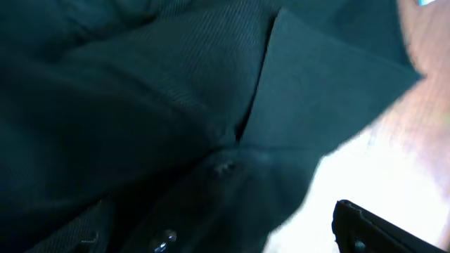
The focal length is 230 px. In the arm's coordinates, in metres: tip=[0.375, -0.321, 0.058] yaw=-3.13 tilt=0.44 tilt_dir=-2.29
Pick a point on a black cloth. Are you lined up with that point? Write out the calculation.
Black cloth: pixel (159, 88)
Going straight down, the gripper lands at: (198, 168)
Offset right in the image ~ -0.023 m
Offset up in the image ~ 0.049 m
Image right, in the arm's axes = (cos(yaw), sin(yaw)) = (cos(-3.13), sin(-3.13)) = (-1.000, -0.012)
Image up, in the arm's axes = (-sin(yaw), cos(yaw)) = (0.012, -1.000)
Move = offset right * image right + offset up * image up = -0.023 * (-1.000, -0.012) + 0.049 * (0.012, -1.000) = (0.024, -0.049) m
Goal = tip + move = (0.375, -0.321) + (0.024, -0.049) = (0.399, -0.370) m
Distance to move = sqrt(0.024**2 + (-0.049)**2) = 0.055 m
Lined up (within 0.02 m)? 0.055 >= 0.02, so no
